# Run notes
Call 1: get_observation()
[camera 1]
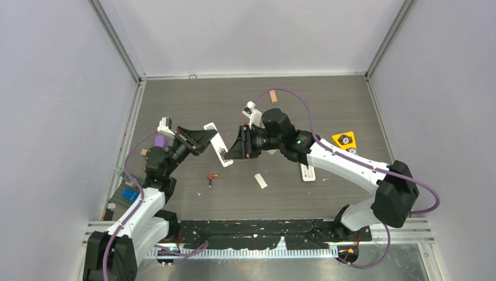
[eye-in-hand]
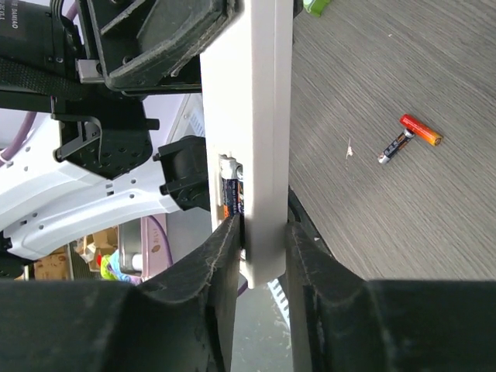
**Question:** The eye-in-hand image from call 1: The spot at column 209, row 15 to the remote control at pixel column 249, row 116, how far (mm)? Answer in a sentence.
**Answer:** The spot at column 209, row 15 and the remote control at pixel column 249, row 116 sit about 34 millimetres from each other.

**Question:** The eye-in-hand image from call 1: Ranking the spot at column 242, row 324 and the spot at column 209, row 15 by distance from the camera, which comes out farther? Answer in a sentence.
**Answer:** Out of the spot at column 242, row 324 and the spot at column 209, row 15, the one further from the camera is the spot at column 242, row 324.

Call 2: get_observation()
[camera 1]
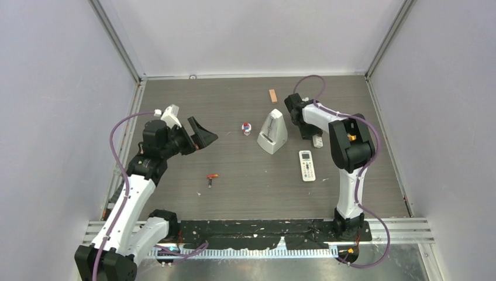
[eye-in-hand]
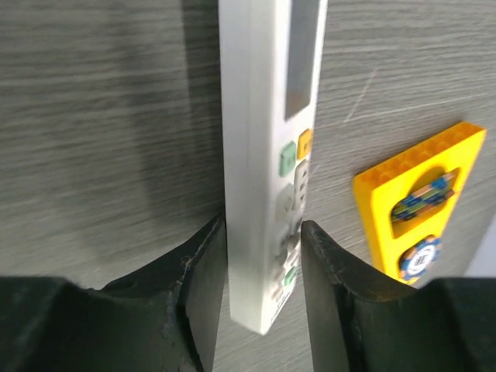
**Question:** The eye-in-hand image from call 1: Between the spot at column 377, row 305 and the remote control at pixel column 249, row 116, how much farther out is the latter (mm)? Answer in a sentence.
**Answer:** From the viewpoint, the remote control at pixel column 249, row 116 is farther than the spot at column 377, row 305 by approximately 80 millimetres.

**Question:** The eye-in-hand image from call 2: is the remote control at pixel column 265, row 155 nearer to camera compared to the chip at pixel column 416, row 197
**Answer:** Yes.

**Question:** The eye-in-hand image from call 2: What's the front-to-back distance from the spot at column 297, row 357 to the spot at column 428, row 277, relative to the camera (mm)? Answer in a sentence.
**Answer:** With the spot at column 297, row 357 set to zero depth, the spot at column 428, row 277 sits at 65 millimetres.

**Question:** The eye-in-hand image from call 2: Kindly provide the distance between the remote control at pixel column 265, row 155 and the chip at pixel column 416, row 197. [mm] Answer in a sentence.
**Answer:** Measured point to point, the remote control at pixel column 265, row 155 and the chip at pixel column 416, row 197 are 127 millimetres apart.

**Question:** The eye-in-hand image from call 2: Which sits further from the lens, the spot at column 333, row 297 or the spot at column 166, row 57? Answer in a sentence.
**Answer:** Ranking the spot at column 166, row 57 and the spot at column 333, row 297 by depth, the farther comes out as the spot at column 166, row 57.

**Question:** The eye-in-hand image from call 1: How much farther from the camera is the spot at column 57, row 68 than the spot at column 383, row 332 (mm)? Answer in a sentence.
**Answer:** The front-to-back separation from the spot at column 383, row 332 back to the spot at column 57, row 68 is 191 millimetres.

